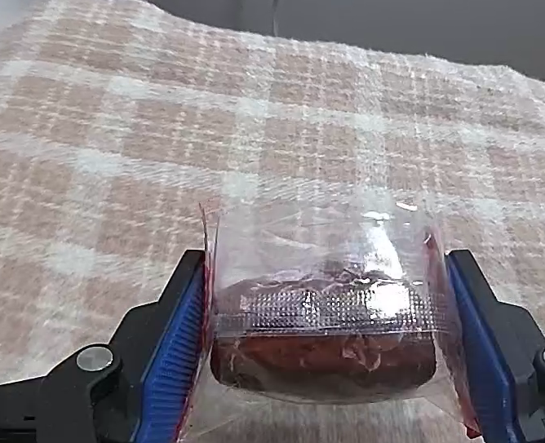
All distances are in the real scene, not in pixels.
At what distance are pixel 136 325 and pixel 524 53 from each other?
0.774m

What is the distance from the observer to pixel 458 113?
0.214 m

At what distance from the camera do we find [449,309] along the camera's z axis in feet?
0.336

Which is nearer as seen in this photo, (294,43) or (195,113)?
(195,113)

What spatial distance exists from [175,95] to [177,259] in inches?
2.77

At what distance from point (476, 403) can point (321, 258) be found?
4.7cm

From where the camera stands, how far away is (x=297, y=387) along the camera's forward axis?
10.5 cm

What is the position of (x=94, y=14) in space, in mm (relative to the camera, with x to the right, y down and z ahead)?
(-85, -92, 207)

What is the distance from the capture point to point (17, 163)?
161mm

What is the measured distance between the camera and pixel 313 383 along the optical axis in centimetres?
10.5

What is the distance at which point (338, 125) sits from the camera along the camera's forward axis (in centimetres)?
19.9

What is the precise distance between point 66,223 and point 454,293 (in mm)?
118

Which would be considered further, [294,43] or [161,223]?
[294,43]

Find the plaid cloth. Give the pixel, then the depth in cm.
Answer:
(94,161), 16.9 cm

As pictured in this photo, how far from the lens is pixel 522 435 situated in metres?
0.068

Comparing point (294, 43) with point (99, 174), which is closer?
point (99, 174)

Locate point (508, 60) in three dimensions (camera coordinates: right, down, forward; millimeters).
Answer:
(372, -245, 698)

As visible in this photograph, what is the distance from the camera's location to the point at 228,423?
132 mm
